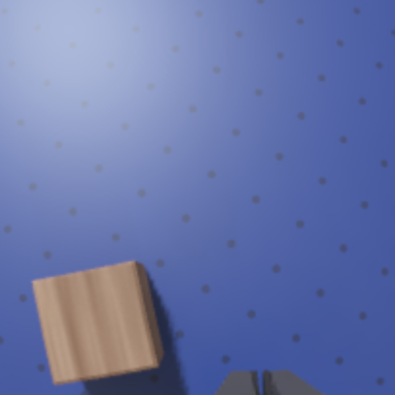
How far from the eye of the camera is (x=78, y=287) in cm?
13.4

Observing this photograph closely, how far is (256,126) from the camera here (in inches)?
6.82

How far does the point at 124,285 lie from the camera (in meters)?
0.135

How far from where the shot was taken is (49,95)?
0.174 metres

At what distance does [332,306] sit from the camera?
0.163m

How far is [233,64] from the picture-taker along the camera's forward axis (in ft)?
0.581

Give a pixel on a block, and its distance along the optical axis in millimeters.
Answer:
[97, 322], 133 millimeters
